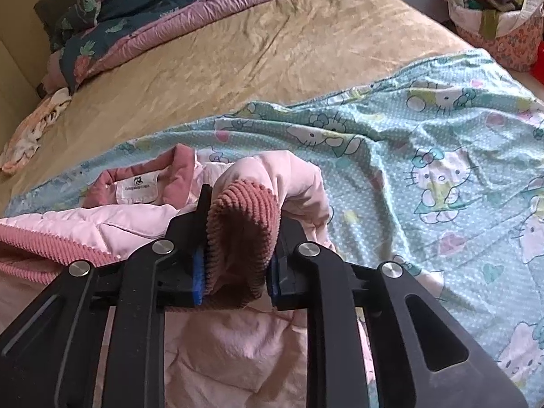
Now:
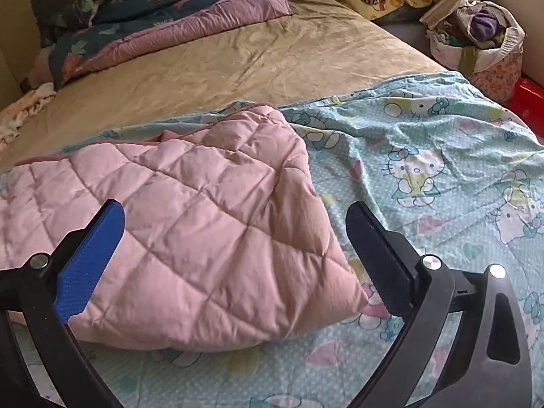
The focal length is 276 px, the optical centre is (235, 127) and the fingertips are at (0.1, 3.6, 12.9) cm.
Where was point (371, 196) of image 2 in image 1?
[393, 212]
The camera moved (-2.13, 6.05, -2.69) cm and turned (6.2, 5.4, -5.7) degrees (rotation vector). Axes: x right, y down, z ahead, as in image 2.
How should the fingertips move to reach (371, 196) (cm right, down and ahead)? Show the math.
In image 1: (393, 212)
Lens distortion: too large to triangulate
Depth ≈ 29.5 cm
Right of the camera ≈ 16.4 cm
Down from the camera ≈ 8.3 cm
From the fingertips = (right, down, depth) − fingertips = (16.4, 8.3, 29.5) − (0.1, 3.6, 12.9) = (16.3, 4.7, 16.6) cm
Would the fingertips close on that exact spot? no
